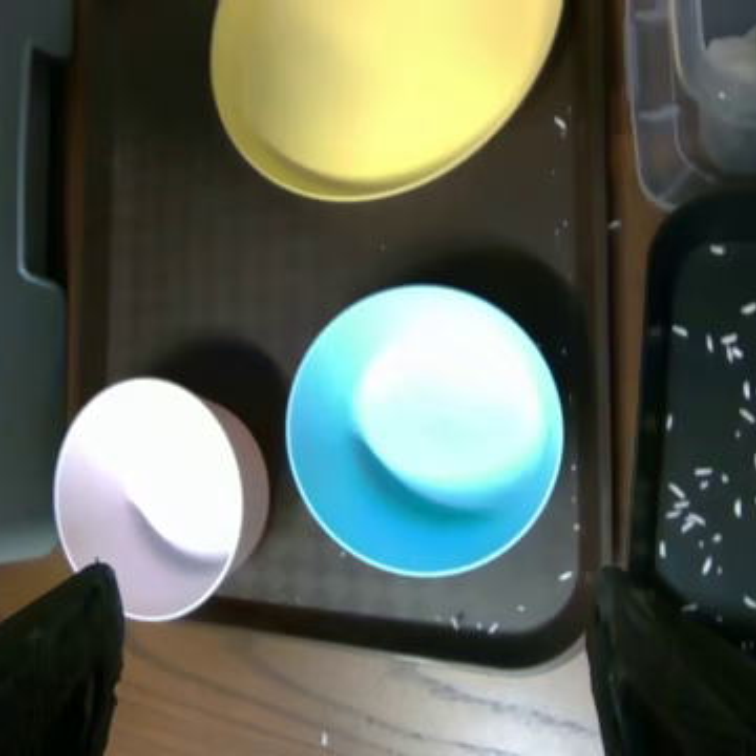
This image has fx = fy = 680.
Still short of the cup seen at (158, 475) after the jaws advance 10cm straight ahead? -> yes
Still short of the black tray seen at (238, 263) after the jaws advance 62cm straight ahead? -> no
Still short of the yellow plate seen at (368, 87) after the jaws advance 20cm straight ahead? -> yes
For alignment with the yellow plate, how should the TCP move across and up or down in its own frame? (Unit: cm) -> 0.9 to the right, then 6.1 up
